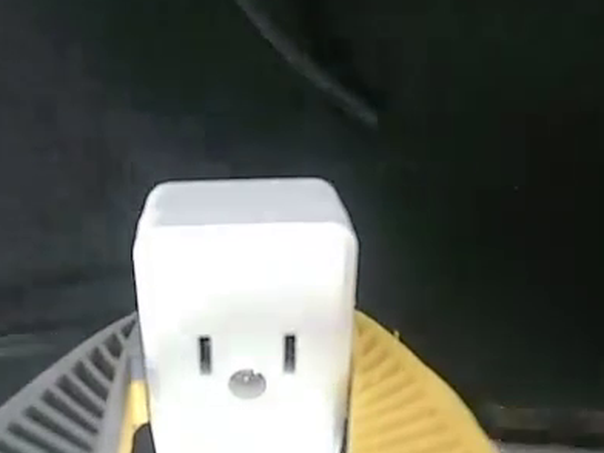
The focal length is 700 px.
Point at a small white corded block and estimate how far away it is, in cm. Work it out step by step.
Pixel: (245, 265)
Endpoints: (144, 352), (350, 352)
Size in the image = 350 - 144 = 206 px
Physical size ~ 3.3 cm
Depth = focal length * physical size / size in the image = 700 * 3.3 / 206 = 11.2 cm
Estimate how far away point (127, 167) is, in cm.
16.3
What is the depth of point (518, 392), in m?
0.179
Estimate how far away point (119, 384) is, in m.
0.107
